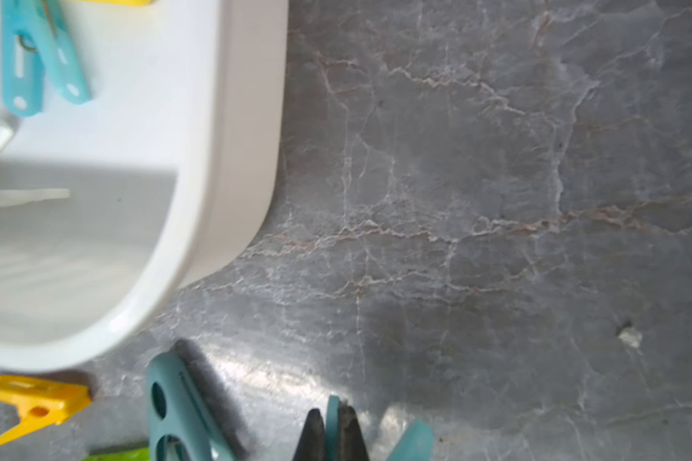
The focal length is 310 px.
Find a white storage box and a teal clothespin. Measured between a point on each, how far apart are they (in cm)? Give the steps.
White storage box: at (25, 287), depth ≈ 10.3 cm
Teal clothespin: at (38, 45), depth ≈ 12.2 cm
Gap across the image ≈ 8.8 cm
Depth gap = 12.2 - 10.3 = 1.9 cm
Total distance = √(gap across the image² + depth gap²) = √(8.8² + 1.9²) = 9.0 cm
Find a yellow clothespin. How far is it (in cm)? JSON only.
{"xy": [47, 402], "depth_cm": 13.7}
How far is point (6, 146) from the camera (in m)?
0.142
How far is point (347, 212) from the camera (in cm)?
11.5
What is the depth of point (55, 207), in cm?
13.8
